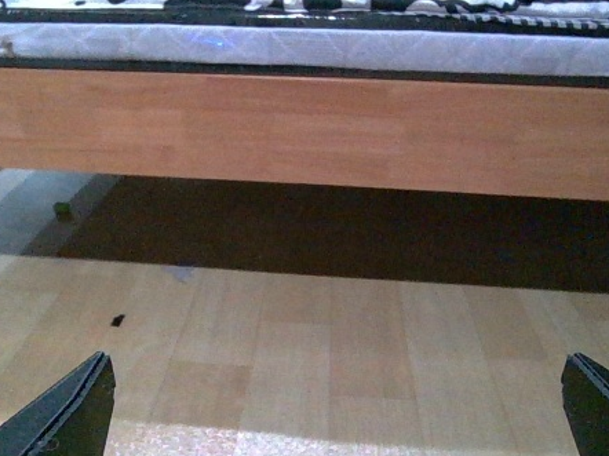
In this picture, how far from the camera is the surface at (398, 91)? 80.9 cm
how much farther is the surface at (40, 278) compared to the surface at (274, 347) 15.2 cm
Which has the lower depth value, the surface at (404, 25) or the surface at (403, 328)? the surface at (404, 25)
